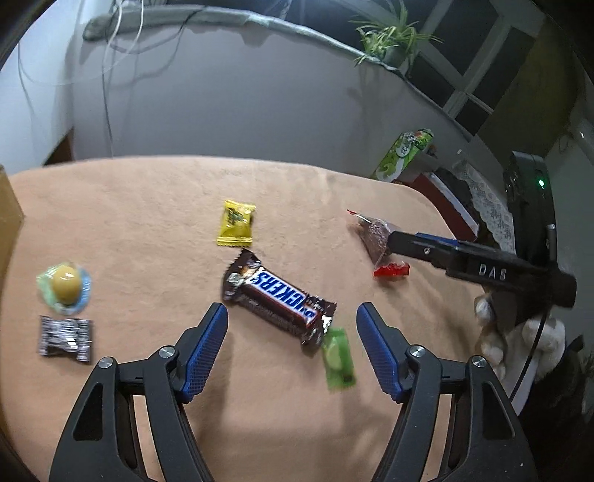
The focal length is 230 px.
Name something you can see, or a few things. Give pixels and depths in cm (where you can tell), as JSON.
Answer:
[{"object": "lace cloth", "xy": [489, 211]}, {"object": "spider plant", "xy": [393, 37]}, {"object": "tan cloth", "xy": [148, 208], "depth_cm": 16.5}]

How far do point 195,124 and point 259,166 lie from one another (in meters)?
0.427

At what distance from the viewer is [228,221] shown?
0.591ft

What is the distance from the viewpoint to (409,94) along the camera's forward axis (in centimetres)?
57.6

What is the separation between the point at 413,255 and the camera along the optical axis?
0.531 ft

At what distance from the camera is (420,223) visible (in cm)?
31.8

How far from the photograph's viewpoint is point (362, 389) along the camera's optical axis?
14.2cm

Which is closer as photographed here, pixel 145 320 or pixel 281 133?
pixel 145 320

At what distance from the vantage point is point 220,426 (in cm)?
9.8

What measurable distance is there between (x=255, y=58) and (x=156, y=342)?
603 mm

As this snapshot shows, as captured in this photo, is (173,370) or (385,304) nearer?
(173,370)

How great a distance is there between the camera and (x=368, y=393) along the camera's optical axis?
0.461ft

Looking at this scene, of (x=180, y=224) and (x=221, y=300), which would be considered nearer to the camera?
(x=221, y=300)

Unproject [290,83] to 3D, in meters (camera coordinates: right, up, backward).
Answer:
(-0.005, 0.437, -0.497)

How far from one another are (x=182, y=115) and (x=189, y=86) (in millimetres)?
86

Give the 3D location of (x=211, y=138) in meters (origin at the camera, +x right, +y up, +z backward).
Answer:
(-0.233, 0.311, -0.568)

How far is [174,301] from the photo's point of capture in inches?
5.29

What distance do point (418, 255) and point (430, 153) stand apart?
32.47 inches
